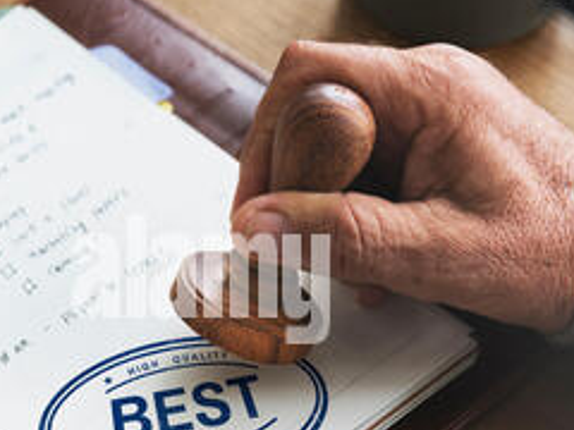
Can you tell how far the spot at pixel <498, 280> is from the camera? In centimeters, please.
59.7 centimeters from the camera.

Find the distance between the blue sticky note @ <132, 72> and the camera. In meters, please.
Estimated at 0.675 meters.

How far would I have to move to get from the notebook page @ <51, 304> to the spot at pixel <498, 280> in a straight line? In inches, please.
About 5.2 inches.

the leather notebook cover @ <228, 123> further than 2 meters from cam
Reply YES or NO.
NO

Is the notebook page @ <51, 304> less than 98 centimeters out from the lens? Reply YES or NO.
YES

